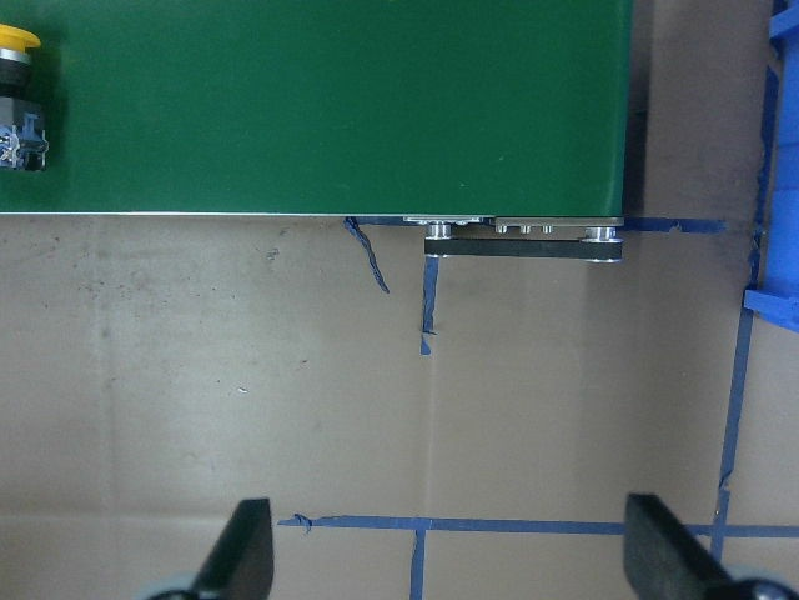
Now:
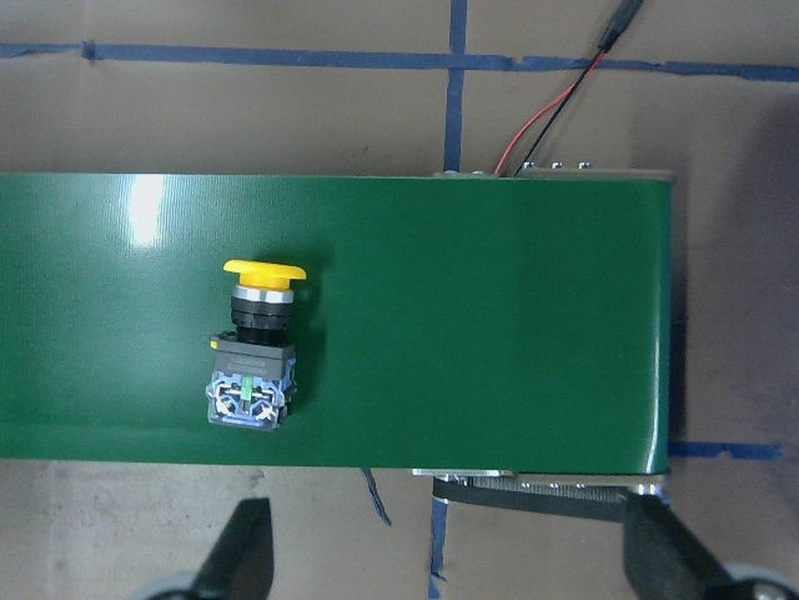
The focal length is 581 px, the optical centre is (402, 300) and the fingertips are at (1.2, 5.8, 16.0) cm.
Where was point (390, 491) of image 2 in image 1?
[387, 263]
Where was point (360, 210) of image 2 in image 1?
out of view
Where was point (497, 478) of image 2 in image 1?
[479, 224]
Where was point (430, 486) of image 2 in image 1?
[421, 249]
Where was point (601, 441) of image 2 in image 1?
[567, 189]
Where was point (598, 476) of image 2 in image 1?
[563, 219]
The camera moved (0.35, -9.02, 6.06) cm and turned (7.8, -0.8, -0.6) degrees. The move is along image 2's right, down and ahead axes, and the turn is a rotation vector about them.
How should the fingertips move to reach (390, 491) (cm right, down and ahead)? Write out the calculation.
Same point in image 1: (387, 263)
Lens distortion: small
Corrected for the turn = (387, 263) rotated by (-7.8, 0.8, 0.6) degrees = (395, 342)
Shift in y = 342 - 491 = -149 px
Pixels from centre = 342 - 300 = 42 px
Depth = (focal length * move down - pixels from centre * move ahead) / shift = (581 * (-9.02) - 42 * 6.06) / (-149) = (-5240.62 - 254.52) / (-149) = -5495.14 / (-149) = 36.9 cm
Right of the camera = (x - centre x) * depth / focal length = (390 - 402) * 36.9 / 581 = -0.8 cm
Down from the camera = (y - centre y) * depth / focal length = (491 - 300) * 36.9 / 581 = 12.1 cm
From the fingertips = (right, down, depth) - fingertips = (-0.8, 12.1, 36.9) - (1.2, 5.8, 16.0) = (-2.0, 6.3, 20.9) cm
Between the fingers? no
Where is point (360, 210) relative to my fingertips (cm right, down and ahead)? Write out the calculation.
Same point in image 1: out of view, so can't triangulate
Depth by eye ≈ 30.1 cm
Right of the camera = (x - centre x) * depth / focal length = (360 - 402) * 30.1 / 581 = -2.2 cm
Down from the camera = (y - centre y) * depth / focal length = (210 - 300) * 30.1 / 581 = -4.7 cm
From the fingertips = (right, down, depth) - fingertips = (-2.2, -4.7, 30.1) - (1.2, 5.8, 16.0) = (-3.4, -10.5, 14.1) cm
Between the fingers? no
